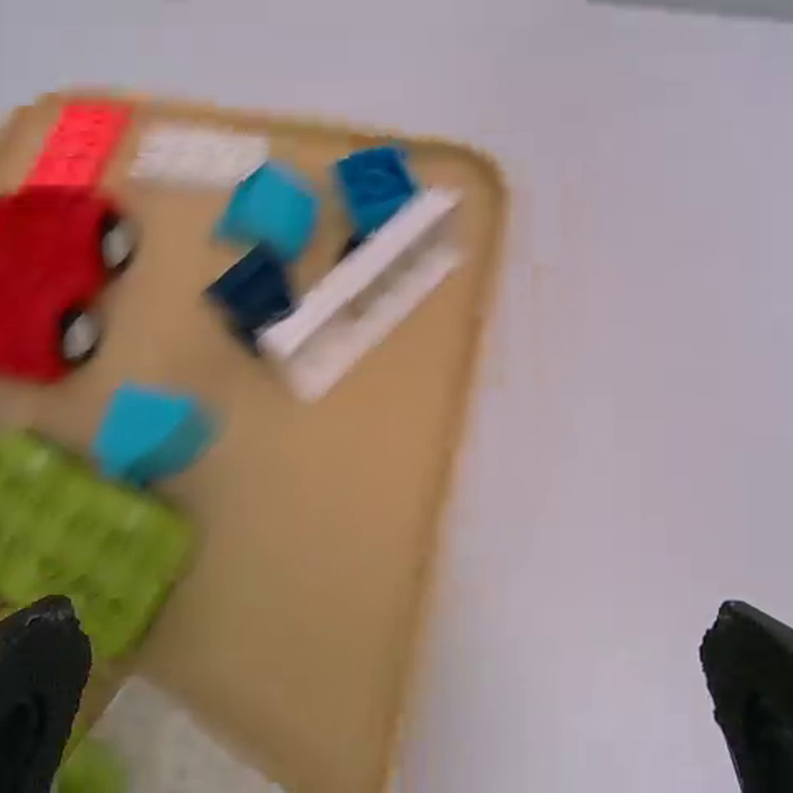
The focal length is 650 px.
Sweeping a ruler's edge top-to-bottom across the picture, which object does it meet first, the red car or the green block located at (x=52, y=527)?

the red car

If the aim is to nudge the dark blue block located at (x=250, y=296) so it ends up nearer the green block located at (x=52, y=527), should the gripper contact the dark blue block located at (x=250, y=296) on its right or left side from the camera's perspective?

right

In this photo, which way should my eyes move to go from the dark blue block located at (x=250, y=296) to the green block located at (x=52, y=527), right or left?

left

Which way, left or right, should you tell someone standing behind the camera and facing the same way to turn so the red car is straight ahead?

left

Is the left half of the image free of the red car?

no

